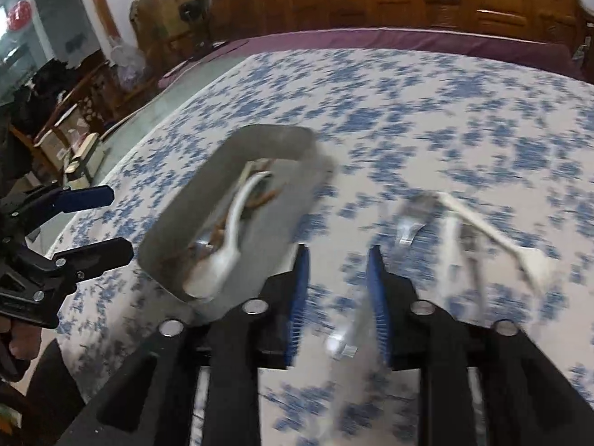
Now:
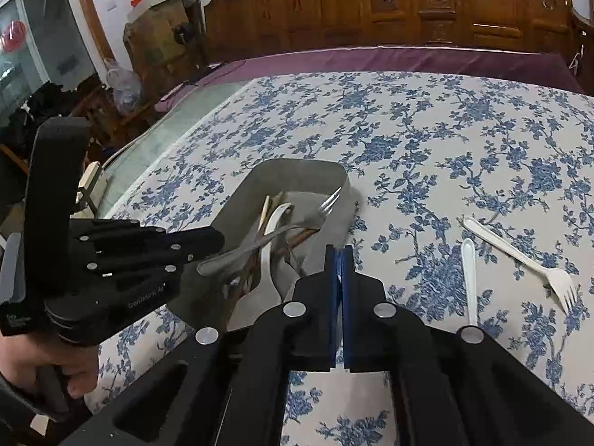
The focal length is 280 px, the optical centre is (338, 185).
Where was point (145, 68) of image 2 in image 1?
[150, 45]
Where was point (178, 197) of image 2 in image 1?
[166, 165]
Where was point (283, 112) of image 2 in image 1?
[274, 85]
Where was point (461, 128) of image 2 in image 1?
[446, 104]
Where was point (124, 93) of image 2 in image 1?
[128, 69]
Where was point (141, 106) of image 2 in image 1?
[145, 82]
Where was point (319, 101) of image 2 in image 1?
[310, 76]
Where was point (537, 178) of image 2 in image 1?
[522, 156]
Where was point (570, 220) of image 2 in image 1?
[554, 202]
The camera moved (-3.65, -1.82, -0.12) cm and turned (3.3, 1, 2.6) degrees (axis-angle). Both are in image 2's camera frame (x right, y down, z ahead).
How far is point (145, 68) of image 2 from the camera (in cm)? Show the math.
In image 1: (150, 45)
Lens distortion: too large to triangulate
Depth by eye: about 143.3 cm
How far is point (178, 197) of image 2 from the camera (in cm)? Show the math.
In image 1: (166, 165)
Lens distortion: too large to triangulate
Depth by eye: about 41.2 cm
